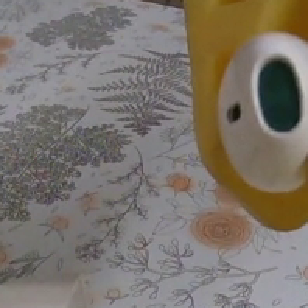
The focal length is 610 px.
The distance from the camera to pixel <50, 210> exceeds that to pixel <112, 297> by 6.3 cm.
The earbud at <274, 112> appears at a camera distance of 5.7 cm.
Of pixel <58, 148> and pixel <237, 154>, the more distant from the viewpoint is pixel <58, 148>.
